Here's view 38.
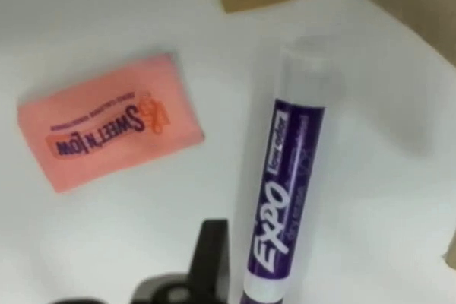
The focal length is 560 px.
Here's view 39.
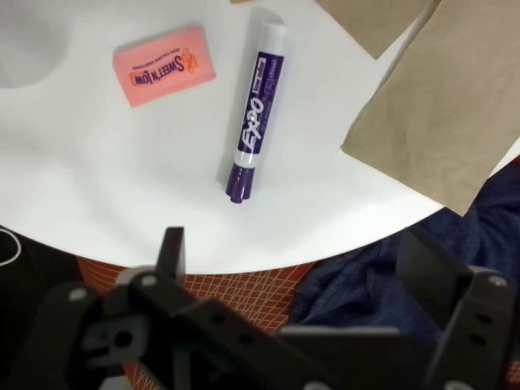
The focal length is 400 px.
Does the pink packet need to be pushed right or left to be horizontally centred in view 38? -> Right
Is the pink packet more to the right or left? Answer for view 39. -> Left
